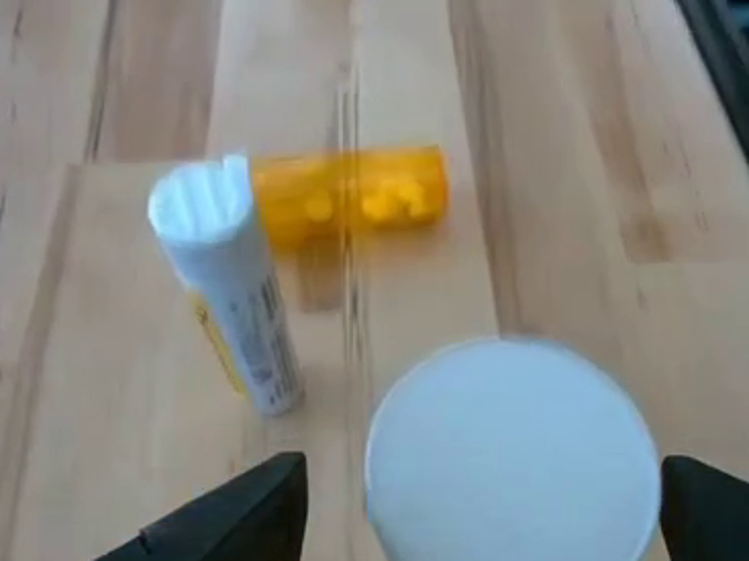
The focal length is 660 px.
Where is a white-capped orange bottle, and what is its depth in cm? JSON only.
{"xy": [513, 513], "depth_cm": 9.6}
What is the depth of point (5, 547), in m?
0.15
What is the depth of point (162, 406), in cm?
17.3
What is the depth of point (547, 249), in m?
0.20
